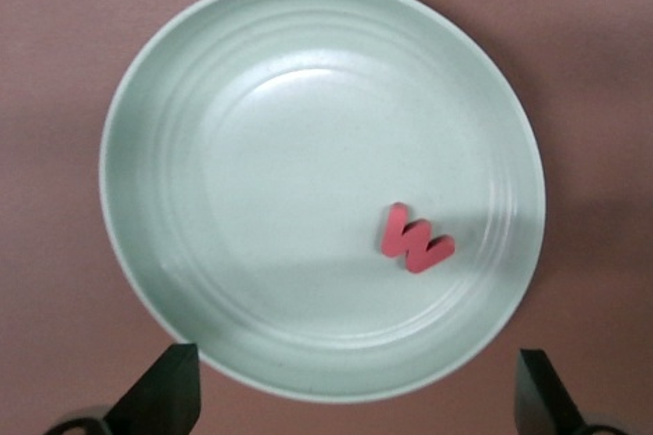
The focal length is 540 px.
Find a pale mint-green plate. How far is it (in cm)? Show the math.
Position in the image: (302, 103)
Edges: (142, 52), (503, 323)
Apparent span = sqrt((503 - 142)^2 + (323 - 52)^2) = 451 px
Actual span: about 19.6 cm
Distance = focal length * actual span / apparent span = 540 * 19.6 / 451 = 23.5 cm
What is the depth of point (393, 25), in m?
0.226
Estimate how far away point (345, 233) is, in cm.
26.4
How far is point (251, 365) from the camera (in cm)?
27.2
